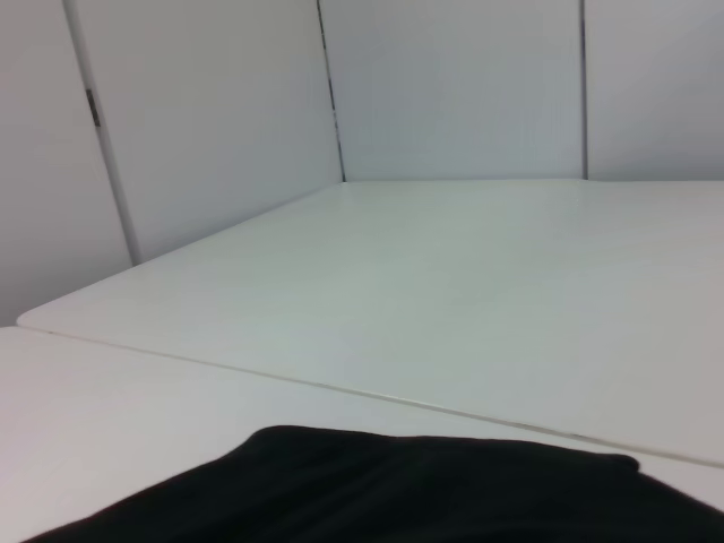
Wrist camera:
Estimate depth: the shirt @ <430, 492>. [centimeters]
32.1 centimeters
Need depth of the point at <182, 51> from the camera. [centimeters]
86.5 centimeters
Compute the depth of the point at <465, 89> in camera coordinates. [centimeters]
96.3 centimeters
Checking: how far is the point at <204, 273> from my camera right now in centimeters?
77.3 centimeters
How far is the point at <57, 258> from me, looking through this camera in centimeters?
78.8 centimeters
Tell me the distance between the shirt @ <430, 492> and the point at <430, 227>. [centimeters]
52.2 centimeters
